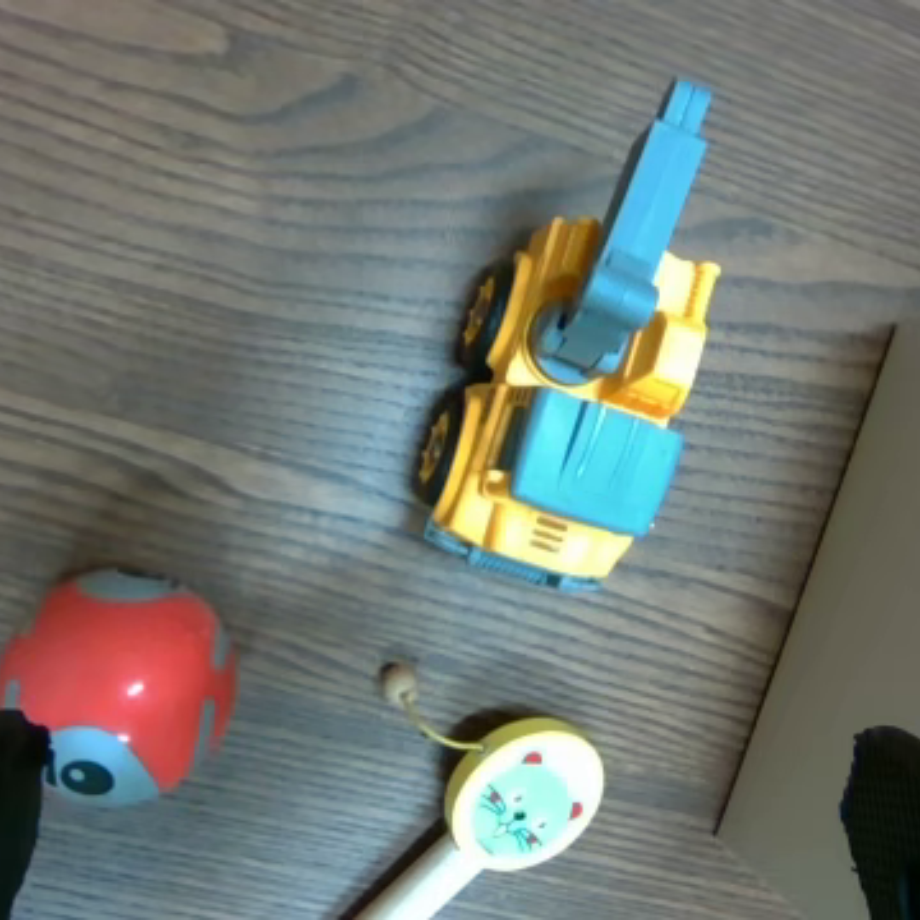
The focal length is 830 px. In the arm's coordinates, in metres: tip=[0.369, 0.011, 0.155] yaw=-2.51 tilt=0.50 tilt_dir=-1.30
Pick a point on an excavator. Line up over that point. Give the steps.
Excavator: pixel (573, 420)
Where the gripper would land: (341, 575)
Gap right in the image: about 0.050 m
Gap up in the image: about 0.044 m
Image right, in the arm's axes = (cos(yaw), sin(yaw)) = (cos(-2.51), sin(-2.51)) = (-0.807, -0.590)
Image up, in the arm's axes = (-sin(yaw), cos(yaw)) = (0.590, -0.807)
Move = gap right * image right + gap up * image up = 0.050 * (-0.807, -0.590) + 0.044 * (0.590, -0.807) = (-0.014, -0.065) m
Goal = tip + move = (0.369, 0.011) + (-0.014, -0.065) = (0.355, -0.054) m
Distance to move = sqrt((-0.014)^2 + (-0.065)^2) = 0.066 m
Lined up to begin with (within 0.02 m)? 0.066 >= 0.02, so no
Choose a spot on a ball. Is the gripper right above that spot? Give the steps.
Ball: pixel (118, 688)
Where the gripper would land: (341, 575)
Gap right in the image: about -0.054 m
Gap up in the image: about -0.018 m
Image right, in the arm's axes = (cos(yaw), sin(yaw)) = (cos(-2.51), sin(-2.51)) = (-0.807, -0.590)
Image up, in the arm's axes = (-sin(yaw), cos(yaw)) = (0.590, -0.807)
Move = gap right * image right + gap up * image up = -0.054 * (-0.807, -0.590) + (-0.018) * (0.590, -0.807) = (0.033, 0.046) m
Goal = tip + move = (0.369, 0.011) + (0.033, 0.046) = (0.402, 0.057) m
Distance to move = sqrt(0.033^2 + 0.046^2) = 0.057 m
Lined up (within 0.02 m)? 0.057 >= 0.02, so no
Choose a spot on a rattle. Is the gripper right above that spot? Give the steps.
Rattle: pixel (520, 793)
Where the gripper would land: (341, 575)
Gap right in the image: about 0.053 m
Gap up in the image: about -0.063 m
Image right, in the arm's axes = (cos(yaw), sin(yaw)) = (cos(-2.51), sin(-2.51)) = (-0.807, -0.590)
Image up, in the arm's axes = (-sin(yaw), cos(yaw)) = (0.590, -0.807)
Move = gap right * image right + gap up * image up = 0.053 * (-0.807, -0.590) + (-0.063) * (0.590, -0.807) = (-0.080, 0.020) m
Goal = tip + move = (0.369, 0.011) + (-0.080, 0.020) = (0.289, 0.031) m
Distance to move = sqrt((-0.080)^2 + 0.020^2) = 0.082 m
Lined up (within 0.02 m)? 0.082 >= 0.02, so no
